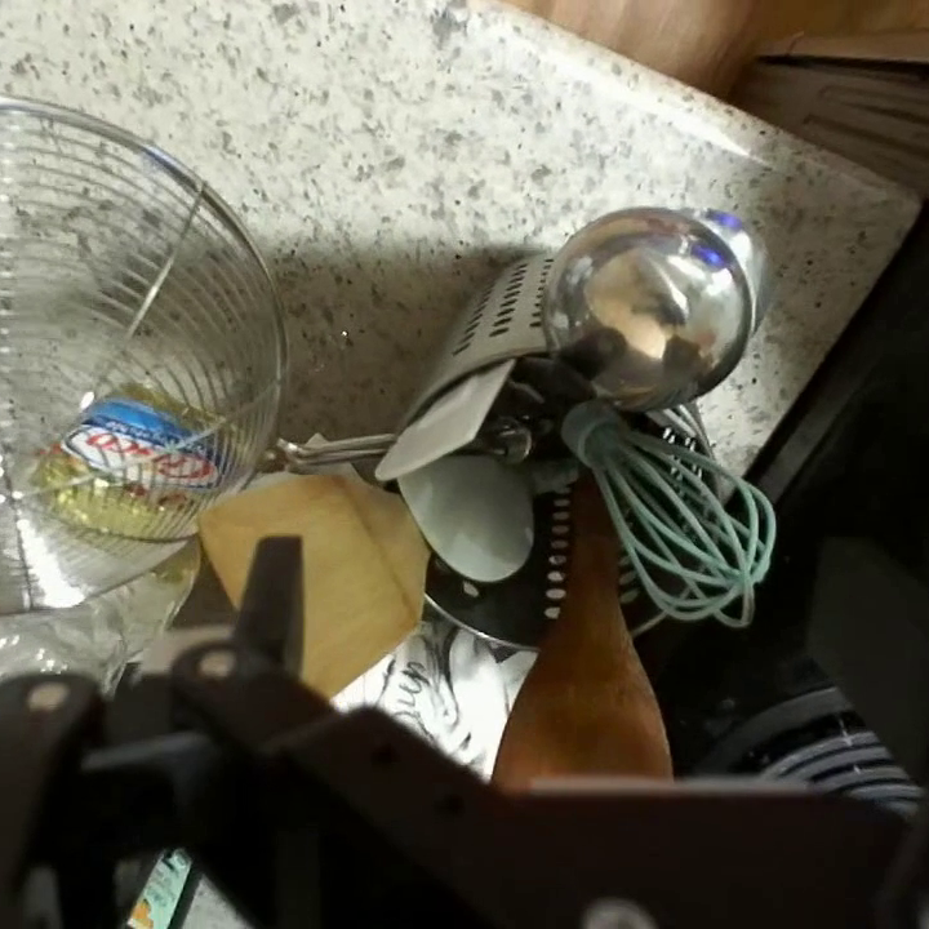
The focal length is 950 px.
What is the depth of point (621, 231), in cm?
26.4
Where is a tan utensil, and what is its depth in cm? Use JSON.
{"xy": [350, 520], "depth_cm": 29.7}
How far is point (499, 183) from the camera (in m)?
0.466
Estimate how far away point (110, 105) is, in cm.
49.0
